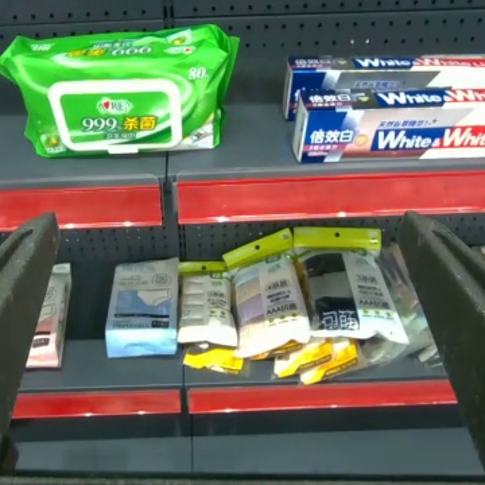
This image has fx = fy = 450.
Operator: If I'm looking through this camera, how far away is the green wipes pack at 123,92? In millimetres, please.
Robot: 388
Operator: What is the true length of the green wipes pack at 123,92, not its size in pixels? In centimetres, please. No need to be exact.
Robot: 18
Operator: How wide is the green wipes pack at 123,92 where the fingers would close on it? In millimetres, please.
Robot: 109
